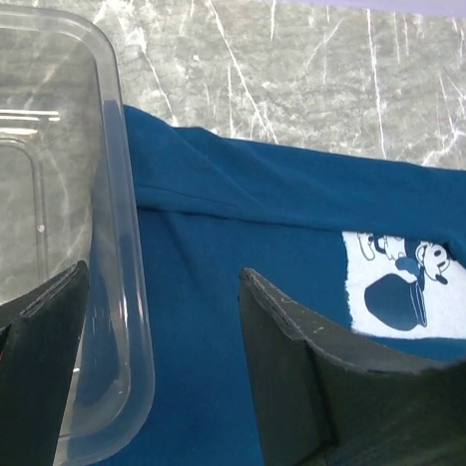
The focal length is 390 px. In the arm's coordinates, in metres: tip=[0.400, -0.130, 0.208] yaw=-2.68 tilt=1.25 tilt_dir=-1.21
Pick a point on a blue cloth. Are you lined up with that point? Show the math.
Blue cloth: pixel (227, 206)
Where the gripper would land if lowered vertically: (121, 314)
Error right in the picture ~ 0.102 m
Error up in the picture ~ 0.115 m
Picture right, in the arm's axes = (cos(yaw), sin(yaw)) = (cos(-2.68), sin(-2.68)) = (-0.895, -0.445)
Picture up, in the arm's axes = (-sin(yaw), cos(yaw)) = (0.445, -0.895)
Move = error right * picture right + error up * picture up = 0.102 * (-0.895, -0.445) + 0.115 * (0.445, -0.895) = (-0.040, -0.148) m
Goal = tip + move = (0.400, -0.130) + (-0.040, -0.148) = (0.360, -0.278) m
Length of the move = sqrt((-0.040)**2 + (-0.148)**2) = 0.153 m
Lined up (within 0.02 m)? 0.153 >= 0.02, so no
